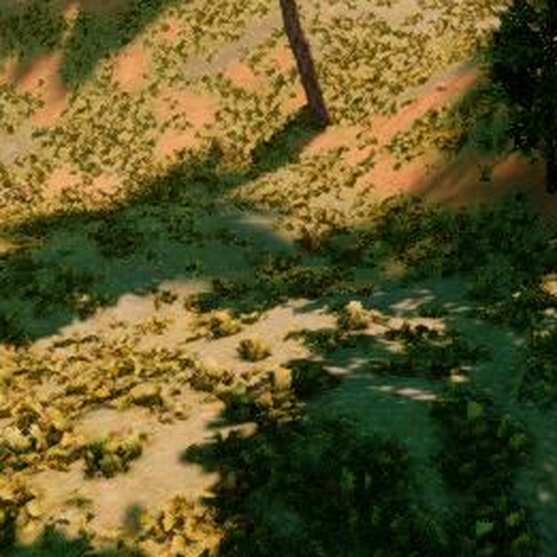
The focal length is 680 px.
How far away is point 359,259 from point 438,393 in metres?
9.51

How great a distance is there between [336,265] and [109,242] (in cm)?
626

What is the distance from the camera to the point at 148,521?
742 centimetres

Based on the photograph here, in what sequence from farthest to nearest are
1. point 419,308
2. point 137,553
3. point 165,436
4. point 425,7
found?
1. point 425,7
2. point 419,308
3. point 165,436
4. point 137,553

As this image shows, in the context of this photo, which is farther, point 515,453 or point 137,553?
point 515,453

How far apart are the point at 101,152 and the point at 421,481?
23836 mm

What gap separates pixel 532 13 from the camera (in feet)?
47.0

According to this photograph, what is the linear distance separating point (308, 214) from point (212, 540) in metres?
15.9

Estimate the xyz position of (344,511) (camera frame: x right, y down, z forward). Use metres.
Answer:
(0.78, 2.64, 7.46)

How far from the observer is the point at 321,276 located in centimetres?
1806

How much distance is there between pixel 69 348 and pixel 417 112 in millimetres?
15783

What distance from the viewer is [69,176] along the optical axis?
92.9 ft

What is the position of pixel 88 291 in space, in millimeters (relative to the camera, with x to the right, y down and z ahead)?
(-4287, 392, 16798)

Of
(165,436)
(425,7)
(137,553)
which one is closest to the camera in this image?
(137,553)

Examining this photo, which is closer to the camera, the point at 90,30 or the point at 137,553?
the point at 137,553

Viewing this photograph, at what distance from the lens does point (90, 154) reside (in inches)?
1140

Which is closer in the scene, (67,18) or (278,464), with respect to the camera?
(278,464)

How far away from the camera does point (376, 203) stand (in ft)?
72.0

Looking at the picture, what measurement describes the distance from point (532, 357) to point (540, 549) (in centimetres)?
392

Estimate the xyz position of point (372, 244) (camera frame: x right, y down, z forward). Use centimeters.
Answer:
(284, -92, 1978)

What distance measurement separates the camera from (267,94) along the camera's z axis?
96.7 ft

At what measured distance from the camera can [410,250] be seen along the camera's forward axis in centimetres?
1884

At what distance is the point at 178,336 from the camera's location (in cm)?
1518
